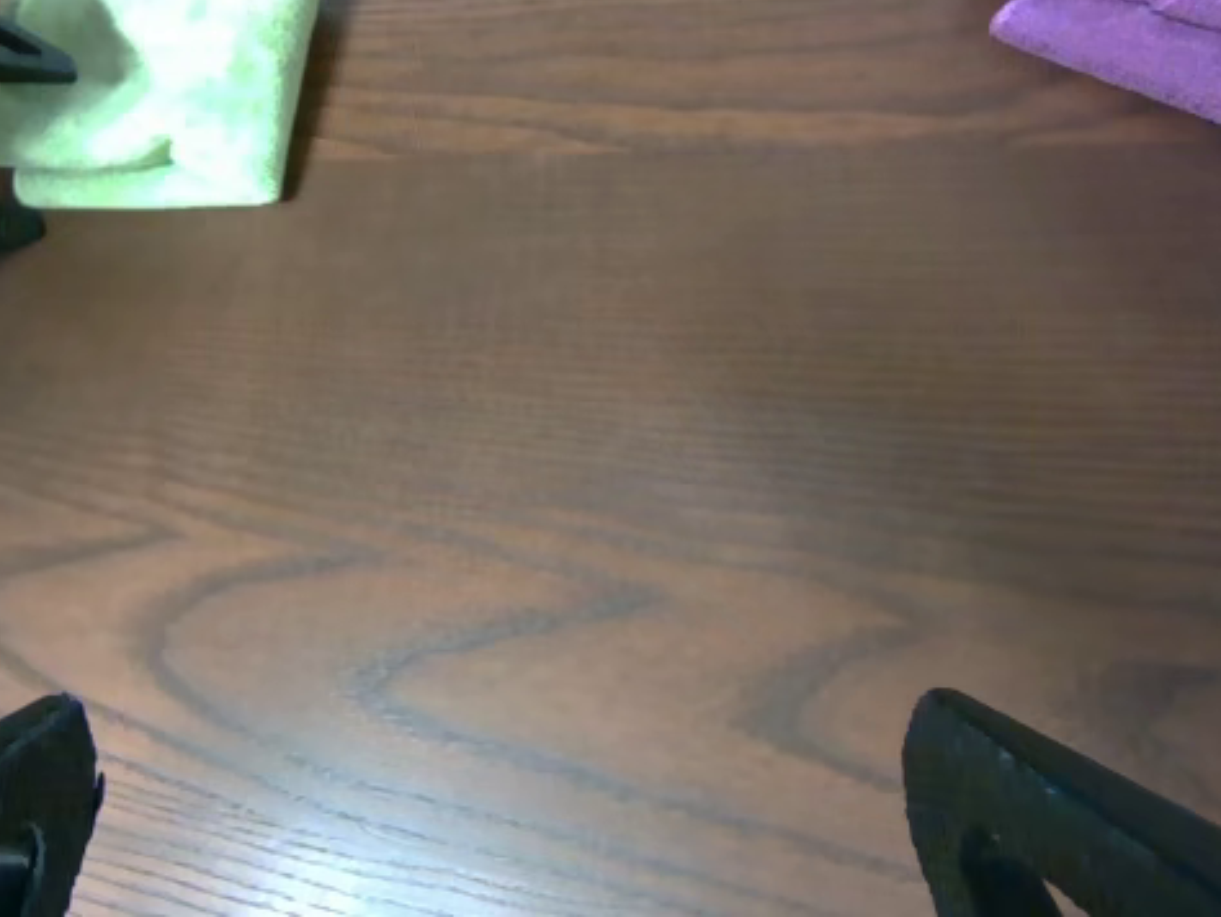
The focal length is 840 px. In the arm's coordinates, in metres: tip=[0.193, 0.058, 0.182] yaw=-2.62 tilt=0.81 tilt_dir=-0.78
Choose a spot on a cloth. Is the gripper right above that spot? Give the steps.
Cloth: pixel (160, 135)
Spot straight below the gripper: (648, 752)
Gap right in the picture ≈ -0.195 m
Gap up in the picture ≈ 0.257 m
Picture right, in the arm's axes = (cos(yaw), sin(yaw)) = (cos(-2.62), sin(-2.62)) = (-0.867, -0.498)
Picture up, in the arm's axes = (-sin(yaw), cos(yaw)) = (0.498, -0.867)
Move = gap right × picture right + gap up × picture up = -0.195 × (-0.867, -0.498) + 0.257 × (0.498, -0.867) = (0.297, -0.126) m
Goal = tip + move = (0.193, 0.058) + (0.297, -0.126) = (0.490, -0.068) m
Length of the move = √(0.297² + (-0.126)²) = 0.323 m
Lined up (within 0.02 m)? 0.323 ≥ 0.02, so no
